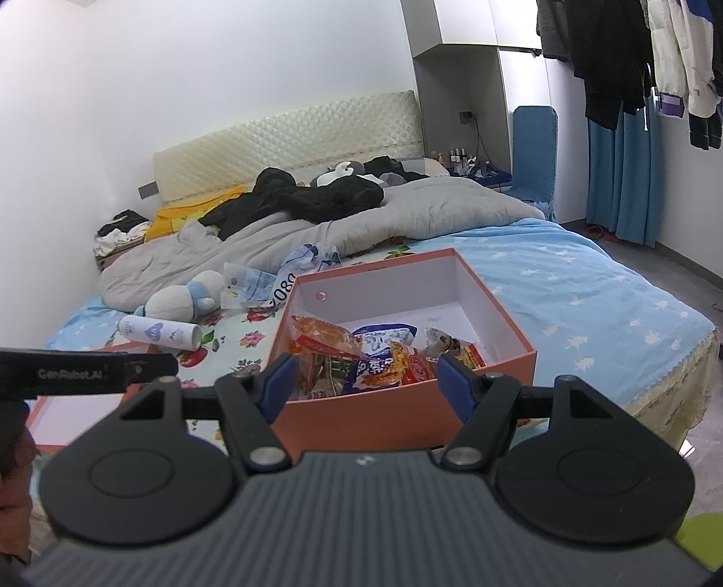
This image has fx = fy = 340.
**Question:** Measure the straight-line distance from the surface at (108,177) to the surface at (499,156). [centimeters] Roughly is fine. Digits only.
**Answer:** 272

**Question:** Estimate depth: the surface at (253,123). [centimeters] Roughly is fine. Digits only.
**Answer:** 185

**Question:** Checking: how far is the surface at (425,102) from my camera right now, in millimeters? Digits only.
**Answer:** 1971

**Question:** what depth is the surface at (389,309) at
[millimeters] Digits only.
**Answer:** 649

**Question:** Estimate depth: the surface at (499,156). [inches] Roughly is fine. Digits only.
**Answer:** 75

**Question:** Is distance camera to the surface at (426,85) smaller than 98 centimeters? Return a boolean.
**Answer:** False

